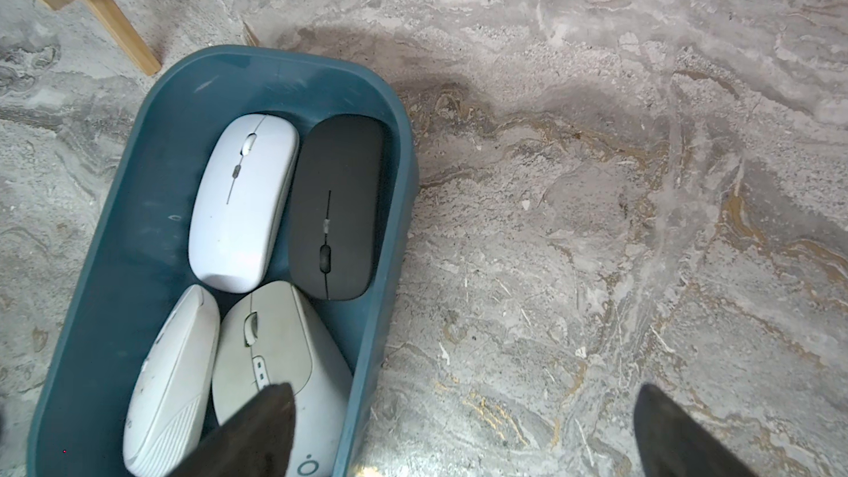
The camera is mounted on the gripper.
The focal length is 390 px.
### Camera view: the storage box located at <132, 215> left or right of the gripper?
My answer: left.

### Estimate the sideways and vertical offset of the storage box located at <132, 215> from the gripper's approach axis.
Go 19.2 cm to the left and 2.5 cm down.

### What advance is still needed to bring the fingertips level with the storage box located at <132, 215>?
12.6 cm from the fingertips.

